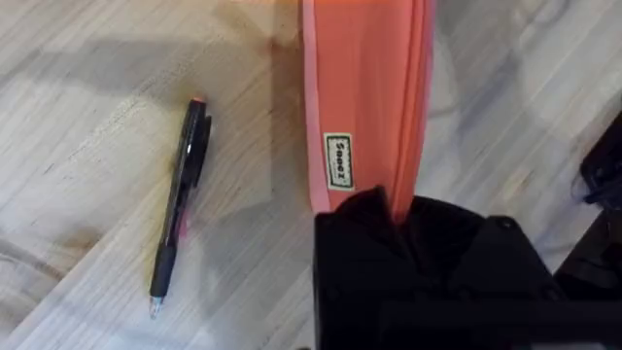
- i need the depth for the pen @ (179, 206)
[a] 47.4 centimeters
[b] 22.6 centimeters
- [b]
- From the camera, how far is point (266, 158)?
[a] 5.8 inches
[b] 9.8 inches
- [b]
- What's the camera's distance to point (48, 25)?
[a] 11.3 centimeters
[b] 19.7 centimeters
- [b]
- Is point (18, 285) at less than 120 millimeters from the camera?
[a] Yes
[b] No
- [b]
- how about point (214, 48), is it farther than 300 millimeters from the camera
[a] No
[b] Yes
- [a]
